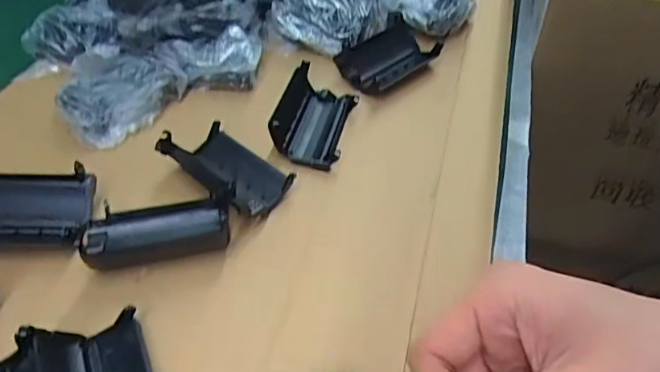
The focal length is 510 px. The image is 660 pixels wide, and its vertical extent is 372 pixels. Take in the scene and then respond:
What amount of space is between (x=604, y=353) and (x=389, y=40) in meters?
0.278

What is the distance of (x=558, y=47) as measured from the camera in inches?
14.91

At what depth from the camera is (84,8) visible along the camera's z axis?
0.392 metres

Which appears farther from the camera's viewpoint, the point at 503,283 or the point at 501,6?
the point at 501,6

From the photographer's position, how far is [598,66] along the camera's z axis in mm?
383

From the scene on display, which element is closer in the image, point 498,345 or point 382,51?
point 498,345

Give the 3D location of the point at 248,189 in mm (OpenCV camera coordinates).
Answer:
(-49, 2, 305)

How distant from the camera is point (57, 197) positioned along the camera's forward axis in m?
0.278

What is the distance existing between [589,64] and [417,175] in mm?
167

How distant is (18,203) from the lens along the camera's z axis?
276mm

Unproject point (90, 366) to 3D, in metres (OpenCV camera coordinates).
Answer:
(-0.105, 0.079, 0.224)

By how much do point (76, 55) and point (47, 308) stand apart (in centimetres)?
20.1

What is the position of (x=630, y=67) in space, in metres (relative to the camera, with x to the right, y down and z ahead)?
(0.221, -0.087, 0.376)

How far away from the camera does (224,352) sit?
0.250m

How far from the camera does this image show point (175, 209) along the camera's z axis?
282mm

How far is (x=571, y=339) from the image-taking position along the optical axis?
7.11 inches

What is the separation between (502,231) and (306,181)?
4.77 inches

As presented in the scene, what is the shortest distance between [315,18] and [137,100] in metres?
0.142

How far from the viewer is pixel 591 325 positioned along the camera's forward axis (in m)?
0.183

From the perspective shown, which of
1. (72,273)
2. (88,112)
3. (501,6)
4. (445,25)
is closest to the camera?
(72,273)

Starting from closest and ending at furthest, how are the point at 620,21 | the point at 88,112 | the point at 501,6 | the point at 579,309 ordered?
the point at 579,309 < the point at 88,112 < the point at 620,21 < the point at 501,6

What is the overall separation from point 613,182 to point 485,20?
18.4cm

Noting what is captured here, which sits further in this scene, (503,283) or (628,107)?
(628,107)
